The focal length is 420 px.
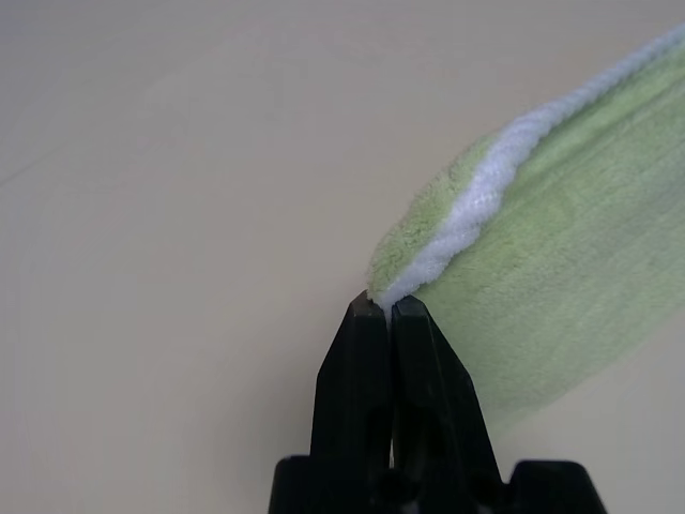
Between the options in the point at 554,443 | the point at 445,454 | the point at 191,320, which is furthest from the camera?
the point at 191,320

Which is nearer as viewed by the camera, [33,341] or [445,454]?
[445,454]

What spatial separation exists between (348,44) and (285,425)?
298mm

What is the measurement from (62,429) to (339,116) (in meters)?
0.267

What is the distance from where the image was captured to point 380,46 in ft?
1.101

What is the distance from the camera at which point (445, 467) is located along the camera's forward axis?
0.064 metres

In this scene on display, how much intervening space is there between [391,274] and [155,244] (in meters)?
0.229

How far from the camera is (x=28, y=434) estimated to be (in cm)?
24.3

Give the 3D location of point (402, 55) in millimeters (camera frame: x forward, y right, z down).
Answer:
(324, 45, -162)

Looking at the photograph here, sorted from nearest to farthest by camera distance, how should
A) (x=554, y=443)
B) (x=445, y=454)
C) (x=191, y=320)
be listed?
1. (x=445, y=454)
2. (x=554, y=443)
3. (x=191, y=320)

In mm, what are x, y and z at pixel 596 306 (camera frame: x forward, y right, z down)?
(168, 101, 17)

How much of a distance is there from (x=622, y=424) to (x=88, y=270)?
0.328m

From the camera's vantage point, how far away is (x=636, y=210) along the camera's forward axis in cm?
17.2

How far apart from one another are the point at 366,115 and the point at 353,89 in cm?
3.2

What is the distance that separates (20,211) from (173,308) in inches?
7.67

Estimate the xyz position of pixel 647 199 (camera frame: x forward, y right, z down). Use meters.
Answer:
(0.173, 0.125, -0.027)

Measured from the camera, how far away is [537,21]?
30.7cm

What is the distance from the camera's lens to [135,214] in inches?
12.16

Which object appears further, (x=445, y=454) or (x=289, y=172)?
(x=289, y=172)

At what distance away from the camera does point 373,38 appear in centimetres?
34.3

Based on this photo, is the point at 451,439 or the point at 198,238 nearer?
the point at 451,439

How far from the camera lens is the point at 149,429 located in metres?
0.227

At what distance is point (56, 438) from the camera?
0.779 ft
